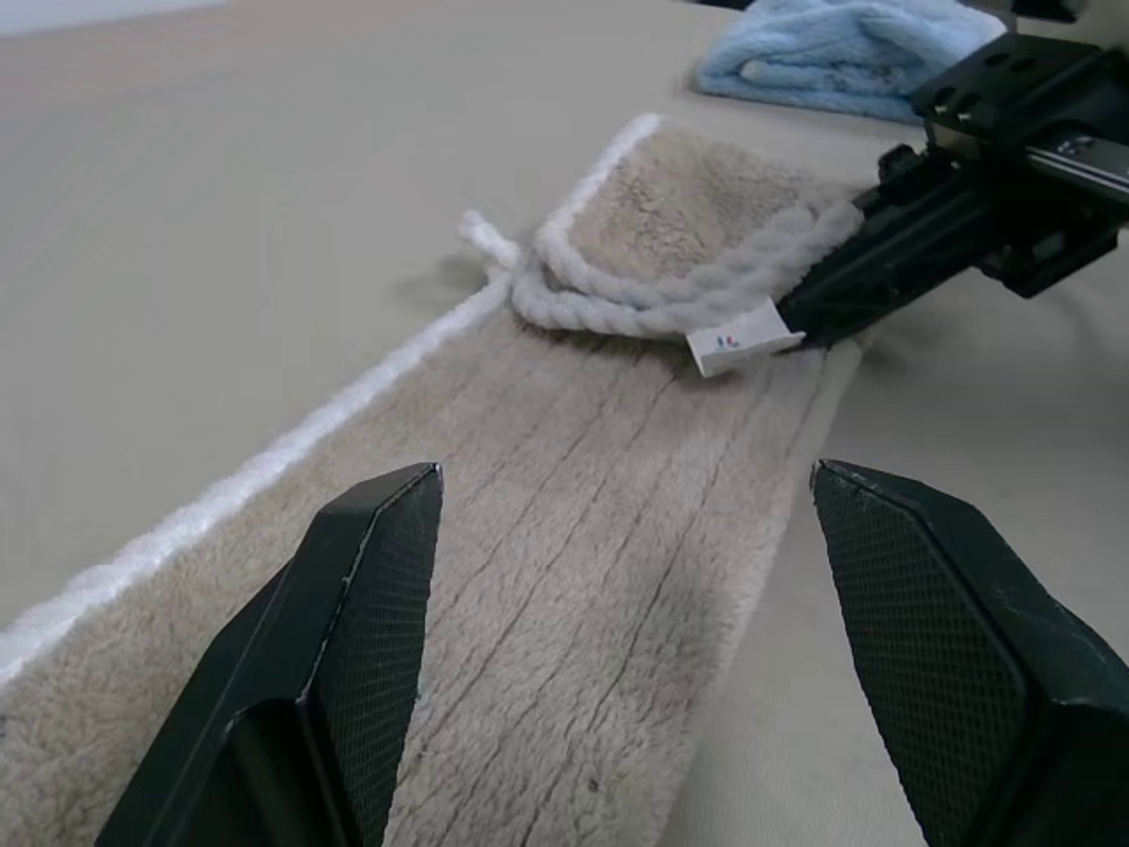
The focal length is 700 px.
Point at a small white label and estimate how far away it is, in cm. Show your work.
Location: (759, 334)
Edge pixels: (737, 319), (754, 358)
Span in pixels = sqrt((754 - 737)^2 + (358 - 319)^2) = 43 px
True span ≈ 1.2 cm
Depth = focal length * true span / span in pixels = 700 * 1.2 / 43 = 19.5 cm
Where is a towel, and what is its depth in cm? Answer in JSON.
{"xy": [852, 57], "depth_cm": 40.6}
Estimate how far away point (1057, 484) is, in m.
0.18
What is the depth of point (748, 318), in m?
0.19
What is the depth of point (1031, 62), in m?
0.17
